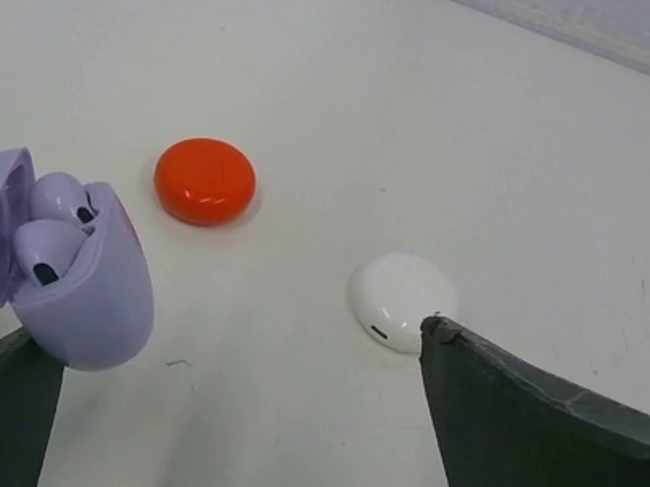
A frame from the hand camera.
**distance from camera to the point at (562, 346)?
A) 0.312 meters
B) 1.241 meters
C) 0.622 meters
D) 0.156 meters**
A

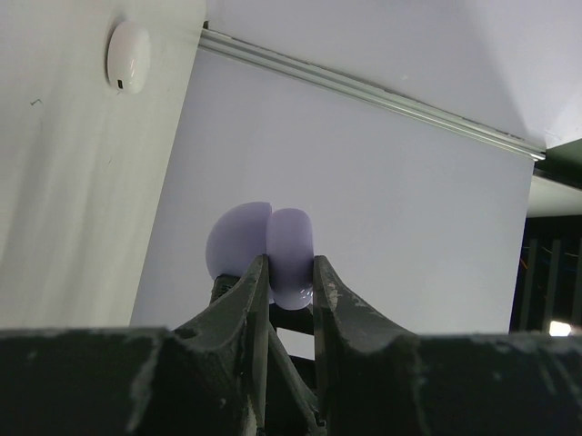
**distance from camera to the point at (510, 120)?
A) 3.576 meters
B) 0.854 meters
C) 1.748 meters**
B

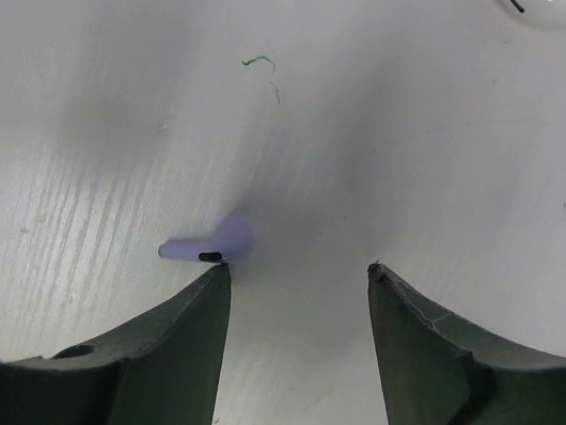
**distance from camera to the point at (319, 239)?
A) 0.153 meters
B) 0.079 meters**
A

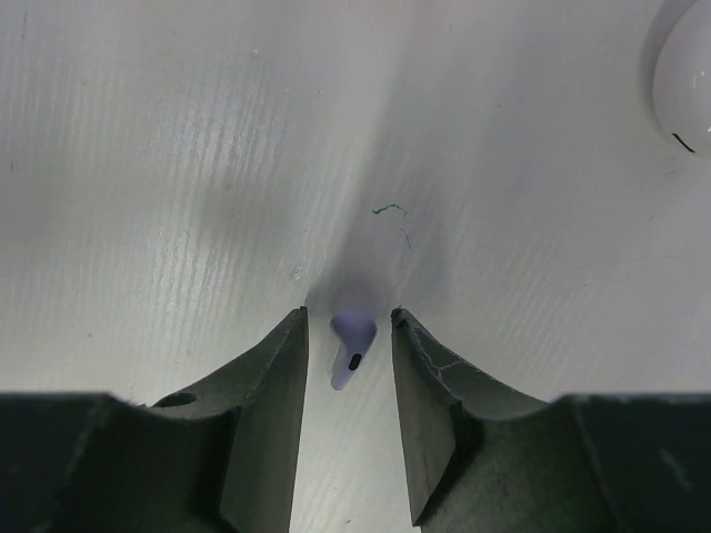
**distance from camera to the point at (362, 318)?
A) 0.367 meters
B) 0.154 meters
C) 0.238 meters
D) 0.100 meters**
B

